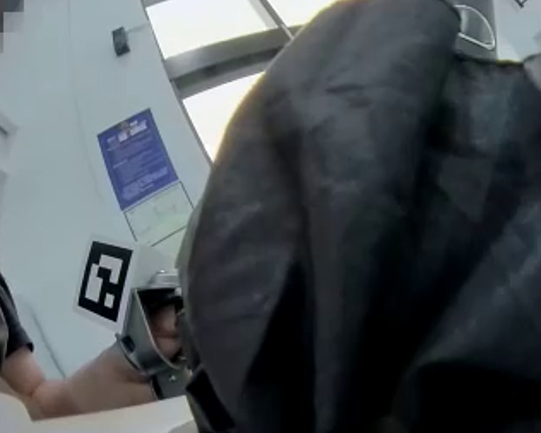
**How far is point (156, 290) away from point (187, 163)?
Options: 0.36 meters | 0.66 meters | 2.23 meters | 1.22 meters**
1.22 meters

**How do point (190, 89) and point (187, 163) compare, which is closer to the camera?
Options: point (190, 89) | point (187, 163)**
point (187, 163)

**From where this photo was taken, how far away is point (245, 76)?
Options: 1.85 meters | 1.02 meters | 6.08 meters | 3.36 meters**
1.85 meters

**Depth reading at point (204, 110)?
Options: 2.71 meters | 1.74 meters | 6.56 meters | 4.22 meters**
1.74 meters

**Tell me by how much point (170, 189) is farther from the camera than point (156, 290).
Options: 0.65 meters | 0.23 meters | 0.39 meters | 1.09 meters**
1.09 meters

